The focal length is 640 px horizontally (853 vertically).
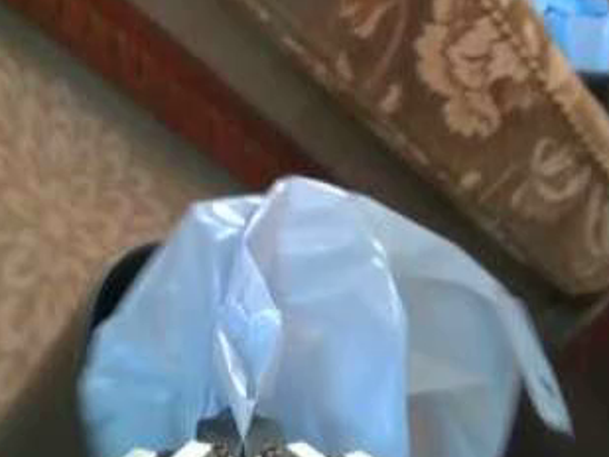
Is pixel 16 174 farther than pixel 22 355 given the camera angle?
Yes

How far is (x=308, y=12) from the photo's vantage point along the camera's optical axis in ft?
2.465

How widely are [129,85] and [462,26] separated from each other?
0.430 metres

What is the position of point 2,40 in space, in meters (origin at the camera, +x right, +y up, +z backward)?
(-0.409, 0.193, -0.817)

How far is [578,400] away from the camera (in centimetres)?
74.2

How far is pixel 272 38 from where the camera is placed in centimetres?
77.0

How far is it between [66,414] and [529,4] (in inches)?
33.15

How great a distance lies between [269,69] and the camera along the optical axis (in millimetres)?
883

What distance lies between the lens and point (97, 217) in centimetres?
79.2

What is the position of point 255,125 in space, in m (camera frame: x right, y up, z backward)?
(-0.074, 0.112, -0.919)

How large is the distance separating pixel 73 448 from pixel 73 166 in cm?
57.4

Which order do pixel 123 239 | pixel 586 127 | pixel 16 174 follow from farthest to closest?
pixel 586 127 > pixel 123 239 > pixel 16 174

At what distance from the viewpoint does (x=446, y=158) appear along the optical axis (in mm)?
926

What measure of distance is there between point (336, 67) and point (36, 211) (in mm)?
383

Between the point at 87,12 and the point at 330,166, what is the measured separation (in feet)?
1.355

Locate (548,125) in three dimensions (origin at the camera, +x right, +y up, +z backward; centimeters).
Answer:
(34.5, 11.2, -98.5)

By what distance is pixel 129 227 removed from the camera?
82.7cm

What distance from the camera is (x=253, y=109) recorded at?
2.987ft

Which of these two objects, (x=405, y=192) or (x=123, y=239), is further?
(x=405, y=192)

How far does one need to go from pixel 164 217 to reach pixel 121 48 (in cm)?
20.0

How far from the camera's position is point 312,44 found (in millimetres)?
773

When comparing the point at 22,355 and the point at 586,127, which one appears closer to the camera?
the point at 22,355

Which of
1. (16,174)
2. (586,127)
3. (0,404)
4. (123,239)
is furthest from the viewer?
(586,127)
